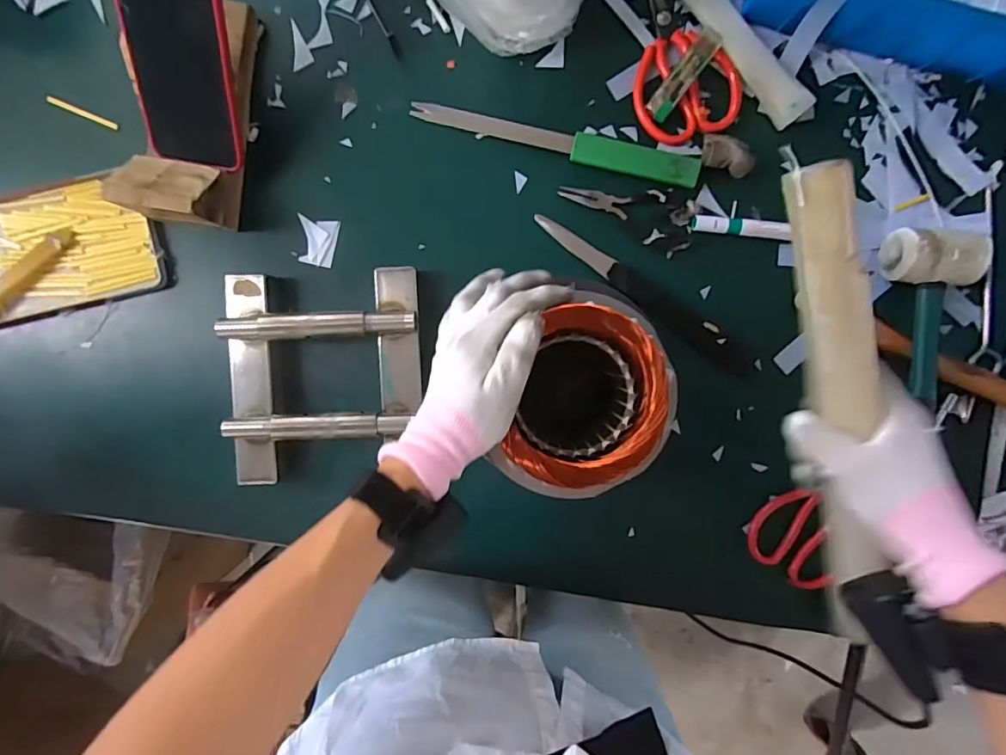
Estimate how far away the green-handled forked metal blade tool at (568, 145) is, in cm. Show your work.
Edge pixels: (410, 109), (698, 175)
Actual size parallel to the image plane ≈ 27.5 cm
Size in the image = √((698 - 410)² + (175 - 109)²) = 295 px
Focal length ≈ 510 px
Depth = focal length · actual size / size in the image = 510 · 27.5 / 295 = 47.5 cm
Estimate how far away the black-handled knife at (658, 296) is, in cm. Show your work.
Edge pixels: (542, 215), (752, 372)
Actual size parallel to the image plane ≈ 25.0 cm
Size in the image = √((752 - 542)² + (372 - 215)²) = 262 px
Depth = focal length · actual size / size in the image = 510 · 25.0 / 262 = 48.7 cm
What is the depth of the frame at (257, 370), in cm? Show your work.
Edge pixels: (265, 275), (265, 485)
Actual size parallel to the image plane ≈ 19.5 cm
Size in the image = 485 - 275 = 210 px
Depth = focal length · actual size / size in the image = 510 · 19.5 / 210 = 47.4 cm
